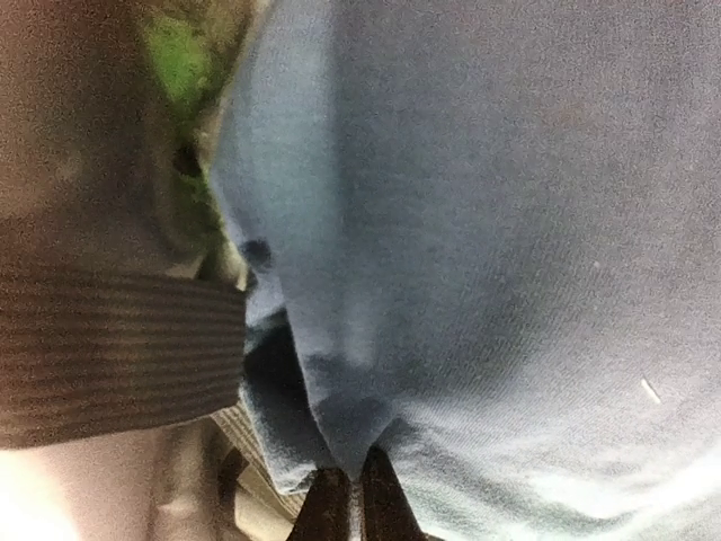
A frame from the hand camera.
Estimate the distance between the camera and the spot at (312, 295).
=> ~69 millimeters
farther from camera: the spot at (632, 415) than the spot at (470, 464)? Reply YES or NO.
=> NO
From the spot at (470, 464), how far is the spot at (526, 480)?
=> ~14 millimeters
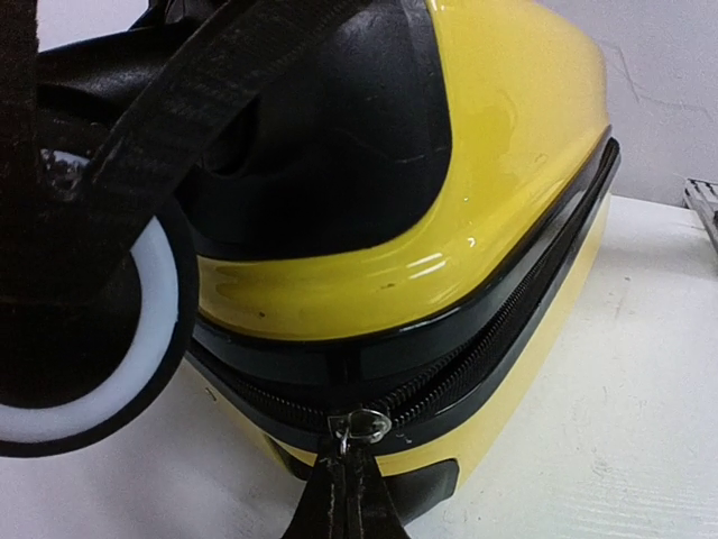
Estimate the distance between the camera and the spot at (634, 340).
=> ~243 millimeters
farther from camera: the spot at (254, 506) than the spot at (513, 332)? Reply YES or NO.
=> YES
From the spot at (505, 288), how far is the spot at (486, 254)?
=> ~15 millimeters
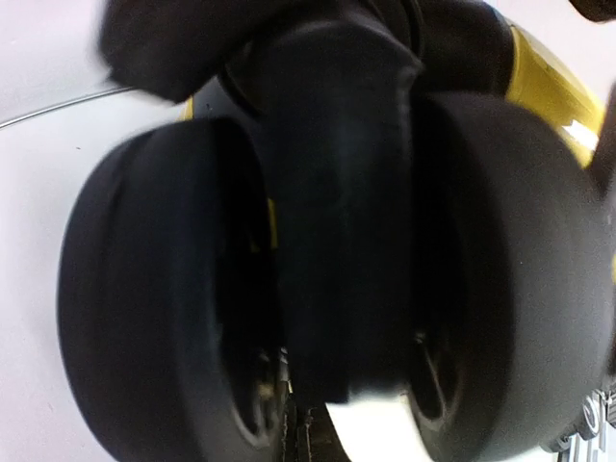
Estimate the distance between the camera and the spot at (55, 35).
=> ~287 millimeters
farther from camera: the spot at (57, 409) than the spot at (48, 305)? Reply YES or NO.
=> NO
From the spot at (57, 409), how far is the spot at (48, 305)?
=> ~75 millimeters
